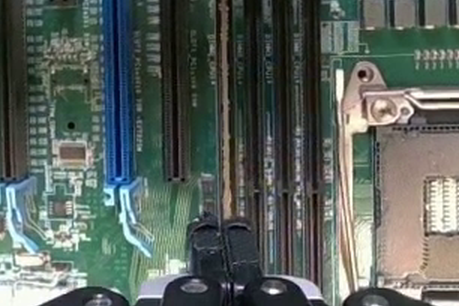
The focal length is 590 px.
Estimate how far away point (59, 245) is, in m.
0.221
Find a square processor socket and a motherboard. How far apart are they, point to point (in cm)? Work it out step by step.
Square processor socket: at (449, 179), depth ≈ 20.5 cm
Motherboard: at (108, 32), depth ≈ 20.8 cm
Gap across the image ≈ 13.0 cm
Depth gap = 20.8 - 20.5 = 0.3 cm
Distance = √(gap across the image² + depth gap²) = √(13.0² + 0.3²) = 13.0 cm
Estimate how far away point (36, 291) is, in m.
0.219
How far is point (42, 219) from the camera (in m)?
0.222
